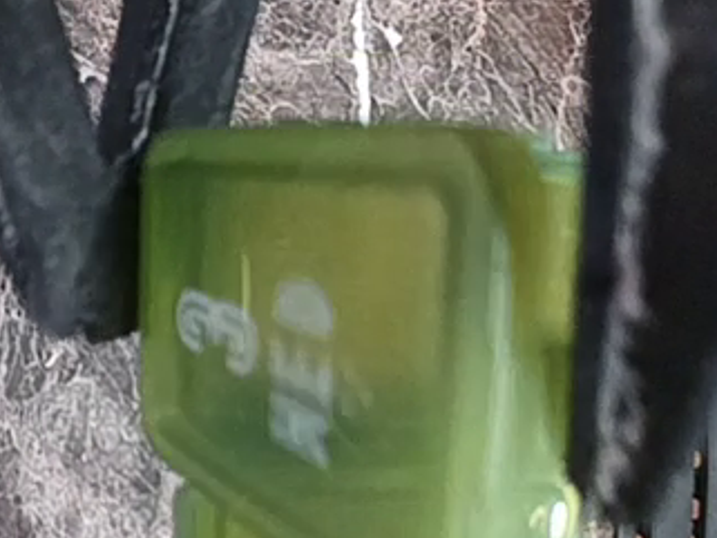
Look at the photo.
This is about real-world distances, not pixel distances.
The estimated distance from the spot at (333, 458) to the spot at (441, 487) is 1 cm.
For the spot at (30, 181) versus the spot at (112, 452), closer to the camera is the spot at (30, 181).
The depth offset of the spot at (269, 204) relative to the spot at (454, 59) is -24 cm.
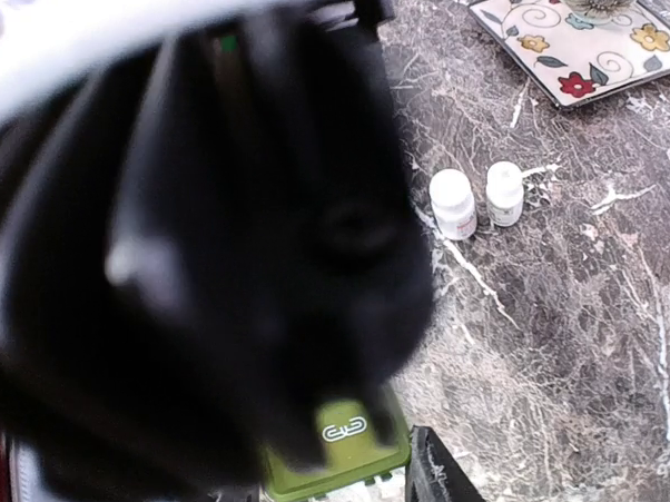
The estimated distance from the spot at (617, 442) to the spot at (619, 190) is 20 cm.
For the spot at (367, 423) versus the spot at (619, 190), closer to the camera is the spot at (367, 423).
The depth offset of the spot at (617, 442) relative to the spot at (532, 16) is -16 cm.
